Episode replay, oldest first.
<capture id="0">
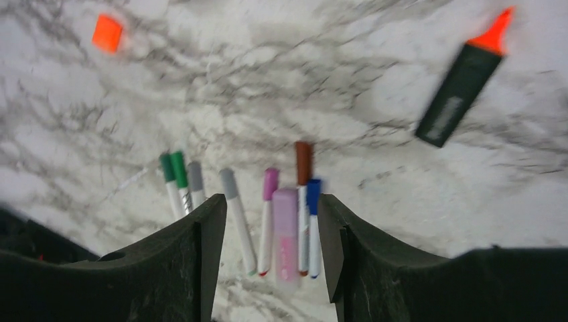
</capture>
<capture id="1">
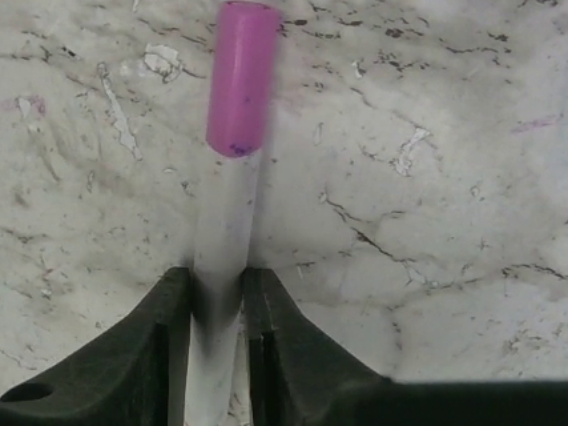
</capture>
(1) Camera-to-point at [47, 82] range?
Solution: 5.0 in
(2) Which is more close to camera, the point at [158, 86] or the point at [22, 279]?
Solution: the point at [158, 86]
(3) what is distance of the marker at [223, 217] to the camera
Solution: 5.4 in
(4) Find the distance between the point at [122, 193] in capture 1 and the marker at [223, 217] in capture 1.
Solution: 1.0 in
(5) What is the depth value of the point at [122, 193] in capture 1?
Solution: 5.5 in
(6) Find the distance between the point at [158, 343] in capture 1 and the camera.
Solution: 3.8 in
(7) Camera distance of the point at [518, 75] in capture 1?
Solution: 4.9 in
